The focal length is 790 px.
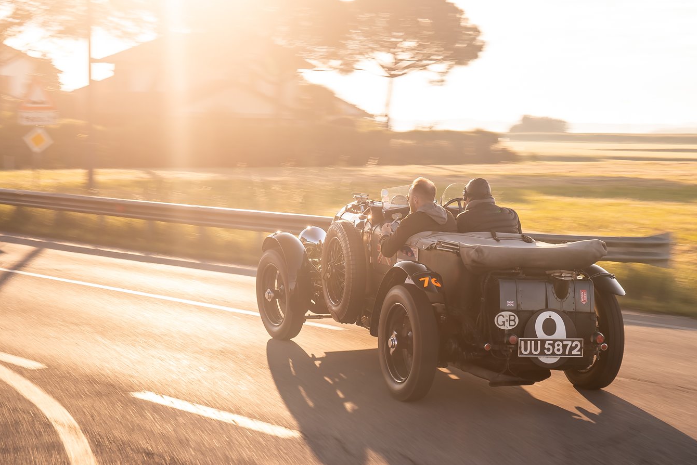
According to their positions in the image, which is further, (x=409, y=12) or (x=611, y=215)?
(x=409, y=12)

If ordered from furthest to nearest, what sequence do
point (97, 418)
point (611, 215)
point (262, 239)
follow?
point (611, 215) > point (262, 239) > point (97, 418)

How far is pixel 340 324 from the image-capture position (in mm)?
8241

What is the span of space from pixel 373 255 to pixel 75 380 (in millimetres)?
2502

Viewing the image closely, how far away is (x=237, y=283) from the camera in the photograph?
10.5m

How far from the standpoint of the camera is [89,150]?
21158 millimetres

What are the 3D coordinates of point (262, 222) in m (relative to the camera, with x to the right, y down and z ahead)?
(-1.46, -0.16, 13.34)

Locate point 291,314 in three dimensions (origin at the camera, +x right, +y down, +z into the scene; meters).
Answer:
(-0.53, 0.75, 7.19)

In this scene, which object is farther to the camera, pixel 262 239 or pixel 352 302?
pixel 262 239

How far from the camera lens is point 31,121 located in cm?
1713

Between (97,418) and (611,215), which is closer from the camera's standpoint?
(97,418)

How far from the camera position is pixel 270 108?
5167cm

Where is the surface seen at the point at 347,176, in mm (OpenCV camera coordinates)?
(-57, -2446, 34383)

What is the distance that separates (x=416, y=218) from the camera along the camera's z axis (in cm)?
601

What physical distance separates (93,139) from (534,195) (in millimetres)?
15616

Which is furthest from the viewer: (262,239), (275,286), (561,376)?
(262,239)

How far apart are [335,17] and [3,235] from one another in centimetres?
3452

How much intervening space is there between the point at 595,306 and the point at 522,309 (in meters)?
0.88

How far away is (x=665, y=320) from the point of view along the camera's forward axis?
8.87 metres

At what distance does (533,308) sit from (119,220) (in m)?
13.4

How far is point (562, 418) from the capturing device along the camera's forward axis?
5.19 m

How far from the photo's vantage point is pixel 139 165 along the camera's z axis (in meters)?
38.2

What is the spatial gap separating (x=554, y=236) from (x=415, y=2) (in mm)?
40747
